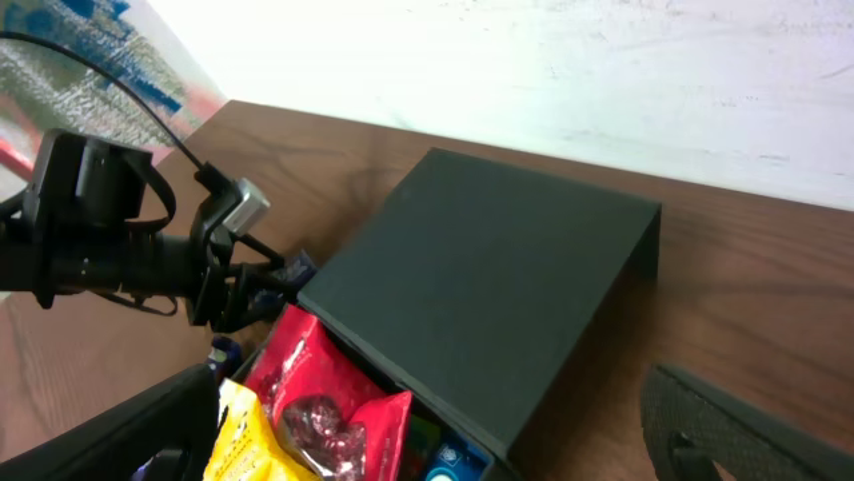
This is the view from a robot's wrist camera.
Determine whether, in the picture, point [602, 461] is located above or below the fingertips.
Below
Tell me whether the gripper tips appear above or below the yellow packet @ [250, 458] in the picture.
Above
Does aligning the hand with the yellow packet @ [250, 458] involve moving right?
No
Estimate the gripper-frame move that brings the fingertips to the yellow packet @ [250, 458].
Left by 10.9 cm, down by 16.6 cm, forward by 11.5 cm
